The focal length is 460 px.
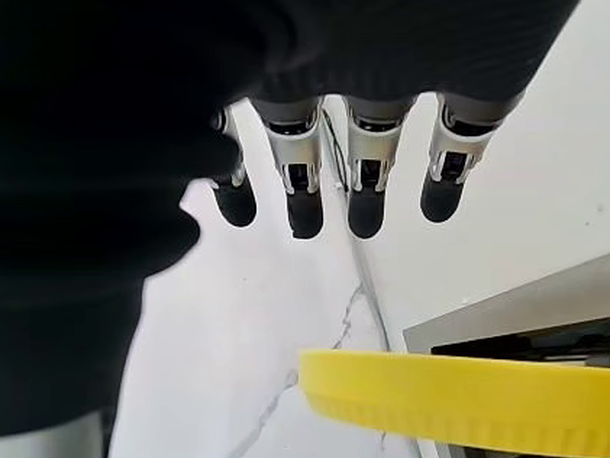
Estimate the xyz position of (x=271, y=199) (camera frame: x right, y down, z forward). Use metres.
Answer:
(-0.039, -0.034, 0.566)

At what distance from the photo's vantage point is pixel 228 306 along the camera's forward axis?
527 mm

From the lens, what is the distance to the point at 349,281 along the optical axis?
54.1 cm

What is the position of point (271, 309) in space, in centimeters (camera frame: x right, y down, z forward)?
(-3.9, 9.4, 52.8)

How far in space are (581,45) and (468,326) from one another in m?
0.184

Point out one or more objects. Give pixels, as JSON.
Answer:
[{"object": "plate", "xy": [512, 407]}]

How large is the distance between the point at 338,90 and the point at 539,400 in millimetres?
130

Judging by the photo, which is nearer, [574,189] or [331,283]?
[574,189]

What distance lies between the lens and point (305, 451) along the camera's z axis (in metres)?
0.485

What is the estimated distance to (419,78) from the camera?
0.086 metres

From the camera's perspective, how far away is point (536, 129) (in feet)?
0.656

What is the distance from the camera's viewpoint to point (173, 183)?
0.193 ft

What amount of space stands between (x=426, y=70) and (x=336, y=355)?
0.494ft

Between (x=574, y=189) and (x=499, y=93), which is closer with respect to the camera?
(x=499, y=93)

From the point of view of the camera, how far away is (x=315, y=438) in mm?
489

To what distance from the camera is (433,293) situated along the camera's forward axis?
0.361 metres

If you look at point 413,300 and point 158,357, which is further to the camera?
point 158,357

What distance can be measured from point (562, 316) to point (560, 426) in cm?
6.1
